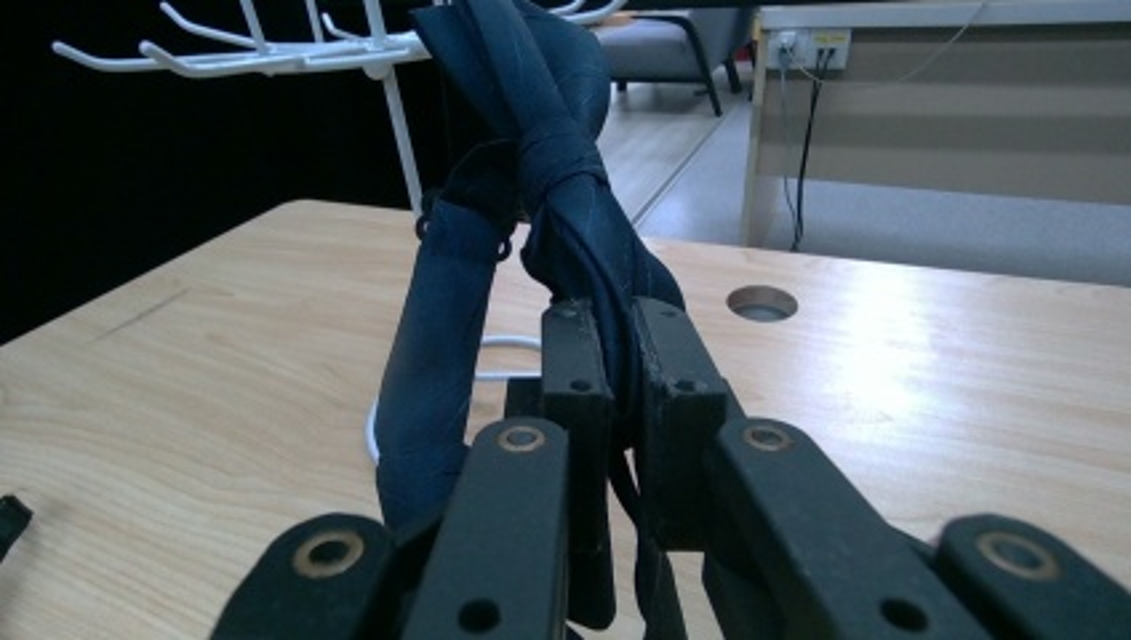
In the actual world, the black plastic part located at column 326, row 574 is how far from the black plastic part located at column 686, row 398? 5.8 centimetres
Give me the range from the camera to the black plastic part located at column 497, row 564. 6.6 centimetres
